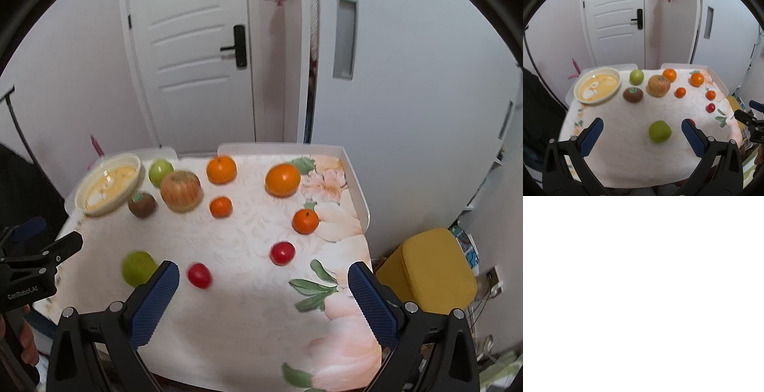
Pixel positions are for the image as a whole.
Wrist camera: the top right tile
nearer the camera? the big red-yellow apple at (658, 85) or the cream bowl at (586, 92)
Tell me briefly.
The big red-yellow apple is nearer.
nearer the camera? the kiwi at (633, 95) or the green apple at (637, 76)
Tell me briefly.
The kiwi is nearer.
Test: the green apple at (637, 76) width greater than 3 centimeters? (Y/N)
Y
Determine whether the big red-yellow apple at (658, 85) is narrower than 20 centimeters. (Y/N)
Y
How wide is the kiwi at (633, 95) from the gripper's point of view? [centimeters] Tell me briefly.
6.5 centimeters
